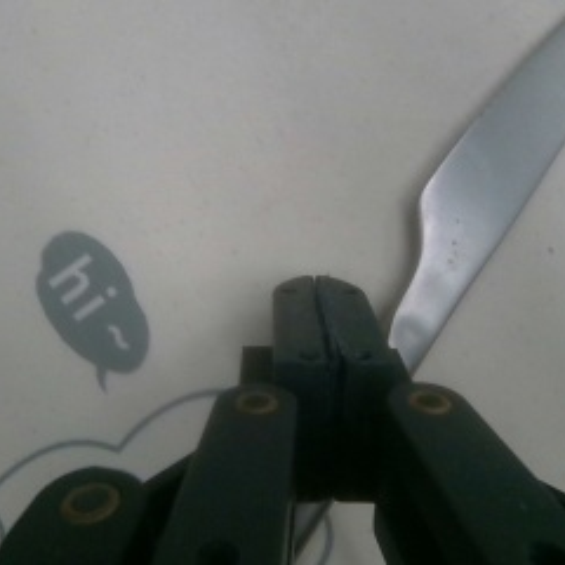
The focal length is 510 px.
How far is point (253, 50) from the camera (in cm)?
11.6
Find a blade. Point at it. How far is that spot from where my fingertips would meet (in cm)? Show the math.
Where the fingertips would meet: pixel (308, 312), depth ≈ 11.2 cm
Blade: pixel (495, 165), depth ≈ 11.9 cm
Forward = object depth - fingertip depth = 11.9 - 11.2 = 0.7 cm
Right of the fingertips ≈ 4.5 cm
Down from the fingertips ≈ -3.4 cm
Straight-line distance = sqrt(forward^2 + right^2 + down^2) = sqrt(0.7^2 + 4.5^2 + (-3.4)^2) = 5.7 cm
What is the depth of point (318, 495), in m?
0.076
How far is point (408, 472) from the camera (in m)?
0.063
